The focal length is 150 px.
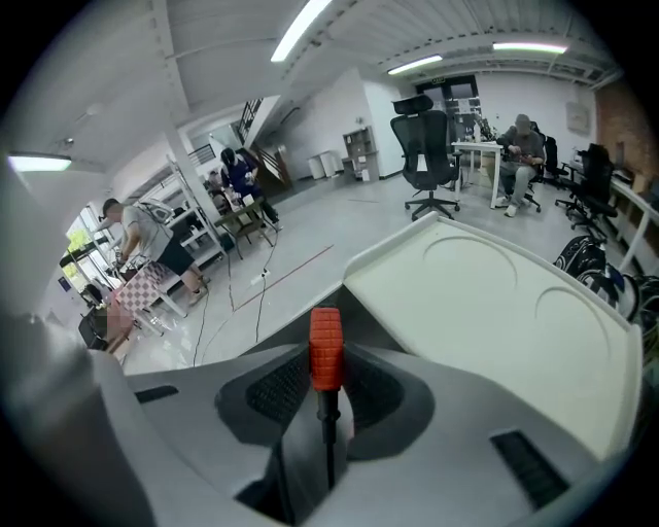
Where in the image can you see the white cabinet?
[485,299]

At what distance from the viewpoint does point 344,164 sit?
3.316 m

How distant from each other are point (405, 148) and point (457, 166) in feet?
1.725

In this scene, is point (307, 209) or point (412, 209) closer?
point (412, 209)

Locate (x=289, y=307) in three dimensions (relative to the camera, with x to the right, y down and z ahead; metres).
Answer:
(-0.299, 0.306, 1.128)

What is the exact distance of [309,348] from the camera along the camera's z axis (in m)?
0.095

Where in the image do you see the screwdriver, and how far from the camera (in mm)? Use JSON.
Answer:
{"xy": [325, 350], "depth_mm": 94}

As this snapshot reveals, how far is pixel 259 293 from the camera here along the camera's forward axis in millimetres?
1345

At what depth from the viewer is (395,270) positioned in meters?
0.126

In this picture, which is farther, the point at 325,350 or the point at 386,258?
the point at 386,258

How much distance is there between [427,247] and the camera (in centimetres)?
13.2

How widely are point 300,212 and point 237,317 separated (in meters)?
2.275

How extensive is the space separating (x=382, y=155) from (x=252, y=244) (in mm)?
3100

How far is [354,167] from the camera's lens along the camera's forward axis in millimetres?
3257

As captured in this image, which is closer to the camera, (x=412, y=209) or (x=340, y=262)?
(x=340, y=262)

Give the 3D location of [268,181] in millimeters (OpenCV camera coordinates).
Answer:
(-1932, -2674, 4350)

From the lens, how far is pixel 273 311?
114.1cm

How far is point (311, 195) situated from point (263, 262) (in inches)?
87.36

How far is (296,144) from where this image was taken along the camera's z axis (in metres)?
4.148
